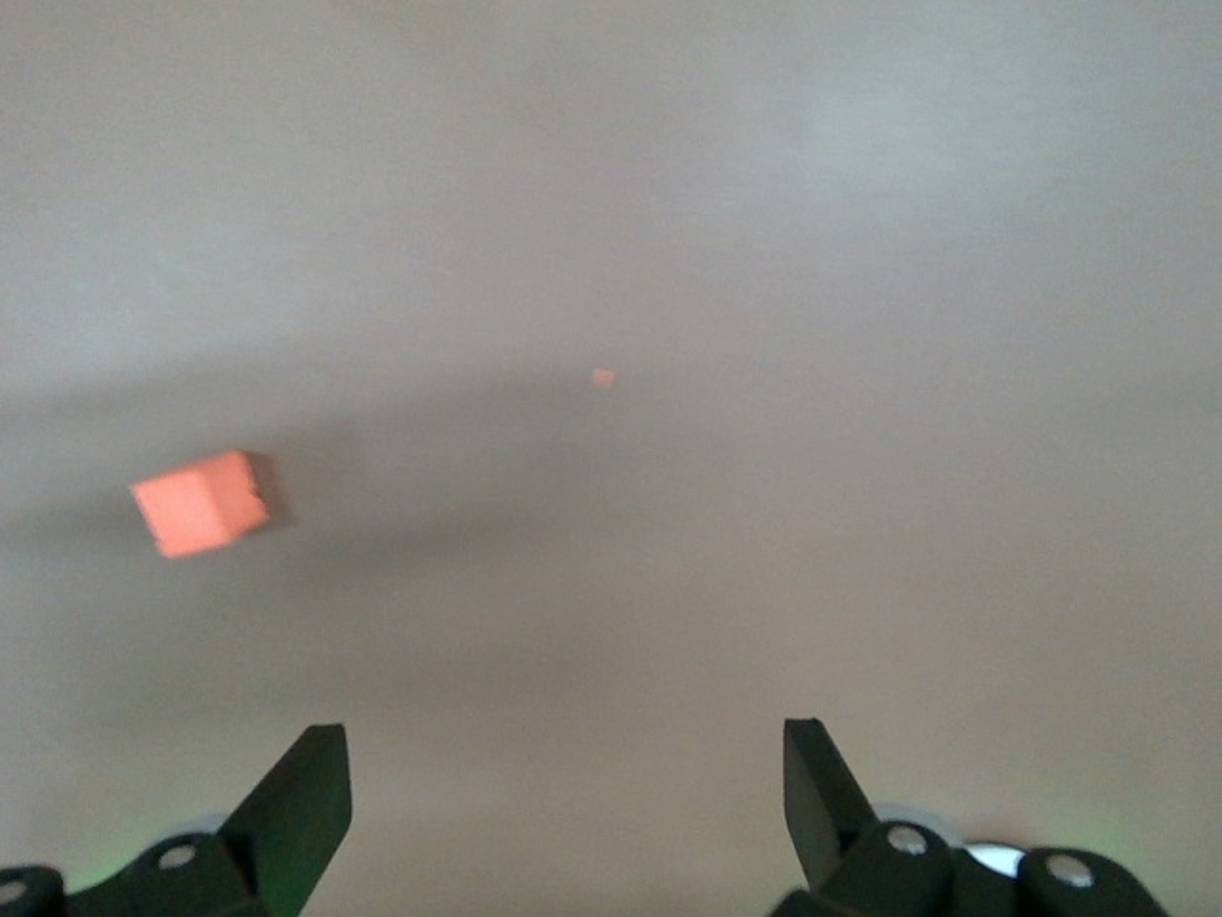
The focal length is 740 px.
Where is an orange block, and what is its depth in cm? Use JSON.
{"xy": [201, 505], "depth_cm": 59.5}
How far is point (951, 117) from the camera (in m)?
0.507
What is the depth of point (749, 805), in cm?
68.5
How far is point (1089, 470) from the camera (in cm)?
56.7
